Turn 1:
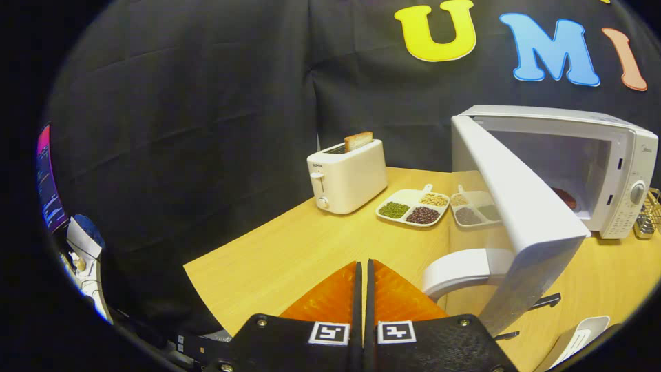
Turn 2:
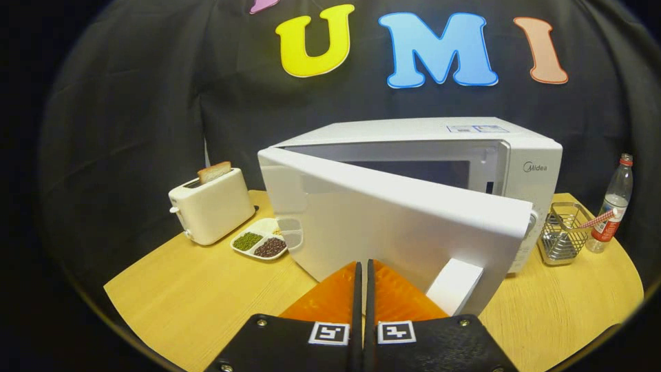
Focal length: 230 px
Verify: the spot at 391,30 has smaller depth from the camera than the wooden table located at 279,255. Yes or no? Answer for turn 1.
no
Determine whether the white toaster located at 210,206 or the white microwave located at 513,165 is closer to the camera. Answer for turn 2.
the white microwave
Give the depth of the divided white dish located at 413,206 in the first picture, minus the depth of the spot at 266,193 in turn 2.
-32.8 centimeters
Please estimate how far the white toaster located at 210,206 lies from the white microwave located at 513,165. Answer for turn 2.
about 60.1 centimeters
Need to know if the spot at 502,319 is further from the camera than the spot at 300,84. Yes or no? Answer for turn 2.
no
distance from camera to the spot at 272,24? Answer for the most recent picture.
about 66.3 centimeters
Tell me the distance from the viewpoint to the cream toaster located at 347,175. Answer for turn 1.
about 51.9 centimeters
